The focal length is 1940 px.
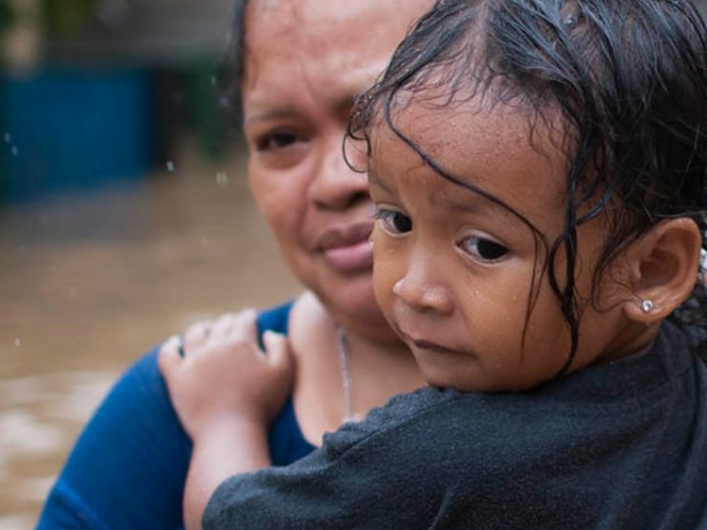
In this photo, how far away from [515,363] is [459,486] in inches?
3.9

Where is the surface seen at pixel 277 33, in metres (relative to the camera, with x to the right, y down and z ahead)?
(-0.06, -0.20, 1.73)

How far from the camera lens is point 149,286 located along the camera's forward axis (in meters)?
8.20

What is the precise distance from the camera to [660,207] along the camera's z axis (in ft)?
4.58

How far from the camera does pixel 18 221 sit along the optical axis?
1167 cm

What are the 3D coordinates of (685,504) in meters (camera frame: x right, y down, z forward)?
(0.25, 0.18, 1.46)

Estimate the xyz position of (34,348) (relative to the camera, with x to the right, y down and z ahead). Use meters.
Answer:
(-1.02, 0.27, 6.56)

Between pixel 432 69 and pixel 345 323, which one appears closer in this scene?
pixel 432 69

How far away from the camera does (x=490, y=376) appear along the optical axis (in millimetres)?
1436

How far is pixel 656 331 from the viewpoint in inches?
59.3

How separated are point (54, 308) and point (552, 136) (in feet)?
20.8

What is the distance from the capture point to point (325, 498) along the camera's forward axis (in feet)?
4.74

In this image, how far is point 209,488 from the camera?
1596 millimetres

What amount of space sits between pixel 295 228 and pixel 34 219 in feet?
33.7

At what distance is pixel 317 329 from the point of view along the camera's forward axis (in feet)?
5.90

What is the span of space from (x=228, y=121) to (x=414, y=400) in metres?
0.51

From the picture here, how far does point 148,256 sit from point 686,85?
824cm

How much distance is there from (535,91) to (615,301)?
0.58 ft

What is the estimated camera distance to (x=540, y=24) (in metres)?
1.35

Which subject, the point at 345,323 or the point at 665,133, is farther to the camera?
the point at 345,323
